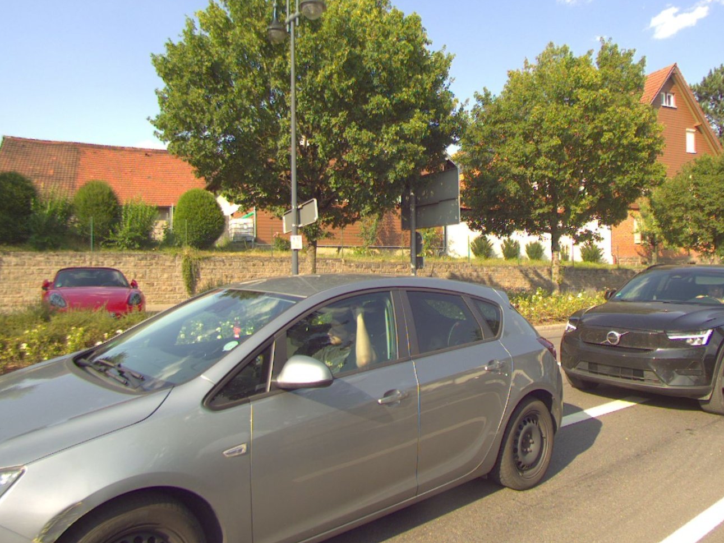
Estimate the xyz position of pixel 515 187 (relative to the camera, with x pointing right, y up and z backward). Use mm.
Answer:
(4649, 2457, -16820)

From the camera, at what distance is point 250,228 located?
25935 mm

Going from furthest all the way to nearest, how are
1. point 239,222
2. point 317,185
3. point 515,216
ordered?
1. point 239,222
2. point 515,216
3. point 317,185

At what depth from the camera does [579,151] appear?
17740 millimetres

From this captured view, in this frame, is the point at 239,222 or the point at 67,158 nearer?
the point at 239,222

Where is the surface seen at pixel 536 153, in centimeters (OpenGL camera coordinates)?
(530, 345, -1677)

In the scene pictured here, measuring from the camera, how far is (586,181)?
21.1m

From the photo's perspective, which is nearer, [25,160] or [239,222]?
[239,222]

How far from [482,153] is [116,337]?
636 inches

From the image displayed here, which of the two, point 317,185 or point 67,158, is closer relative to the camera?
point 317,185

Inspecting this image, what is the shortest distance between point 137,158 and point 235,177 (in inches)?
1194

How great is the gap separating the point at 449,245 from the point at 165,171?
22.8 m

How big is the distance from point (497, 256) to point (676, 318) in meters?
25.3

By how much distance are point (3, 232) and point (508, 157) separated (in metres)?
17.8

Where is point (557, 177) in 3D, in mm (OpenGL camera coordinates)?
(6077, 2797, -17147)

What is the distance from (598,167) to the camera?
17.9m

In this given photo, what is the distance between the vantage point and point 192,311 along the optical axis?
3.61 m

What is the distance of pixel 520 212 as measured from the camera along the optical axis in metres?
18.0

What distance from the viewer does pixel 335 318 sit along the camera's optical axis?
3346 millimetres

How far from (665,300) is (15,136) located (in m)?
45.0

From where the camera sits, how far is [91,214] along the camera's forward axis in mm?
21159

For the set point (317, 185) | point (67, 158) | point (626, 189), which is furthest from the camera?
point (67, 158)

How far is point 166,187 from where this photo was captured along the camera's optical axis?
39.1m
